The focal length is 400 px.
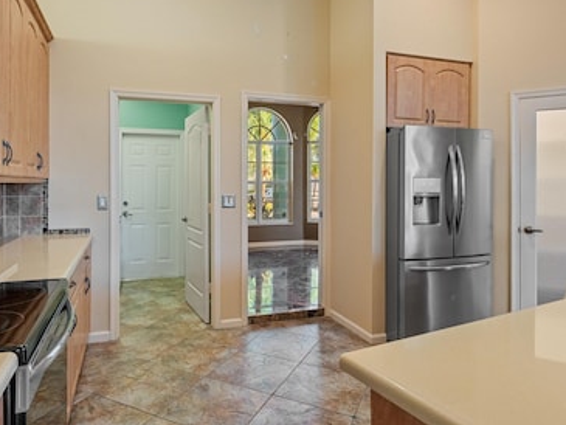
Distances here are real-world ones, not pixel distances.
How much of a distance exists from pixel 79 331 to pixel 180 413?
76 cm

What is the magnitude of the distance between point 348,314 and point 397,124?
66.9 inches

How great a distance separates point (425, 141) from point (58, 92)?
2.90m

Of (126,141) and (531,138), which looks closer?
(531,138)

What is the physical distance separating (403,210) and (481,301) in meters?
1.08

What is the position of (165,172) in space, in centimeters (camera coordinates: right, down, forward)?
(-157, -53, 510)

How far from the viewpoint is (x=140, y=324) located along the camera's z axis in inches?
141

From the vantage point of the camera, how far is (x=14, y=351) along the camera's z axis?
0.94 m

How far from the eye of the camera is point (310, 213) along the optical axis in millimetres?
7822

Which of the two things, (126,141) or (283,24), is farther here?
(126,141)

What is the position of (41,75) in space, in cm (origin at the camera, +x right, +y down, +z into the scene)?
(-175, -99, 267)

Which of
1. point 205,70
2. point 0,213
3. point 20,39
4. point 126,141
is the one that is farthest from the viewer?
point 126,141

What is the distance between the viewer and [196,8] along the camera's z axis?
3.31 m

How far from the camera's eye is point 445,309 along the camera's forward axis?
3.36 metres

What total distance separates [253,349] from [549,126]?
2967 mm

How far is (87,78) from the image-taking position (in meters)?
3.01

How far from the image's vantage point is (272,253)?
7.31 metres

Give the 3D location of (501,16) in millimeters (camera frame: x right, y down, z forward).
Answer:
(1837, -1679, 3449)

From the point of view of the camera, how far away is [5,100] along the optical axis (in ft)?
6.23

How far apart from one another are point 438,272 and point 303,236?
4628 millimetres

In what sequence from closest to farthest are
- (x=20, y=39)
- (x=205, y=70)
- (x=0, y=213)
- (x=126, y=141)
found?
(x=20, y=39) → (x=0, y=213) → (x=205, y=70) → (x=126, y=141)

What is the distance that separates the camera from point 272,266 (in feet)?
20.6

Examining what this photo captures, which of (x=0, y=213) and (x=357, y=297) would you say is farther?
(x=357, y=297)
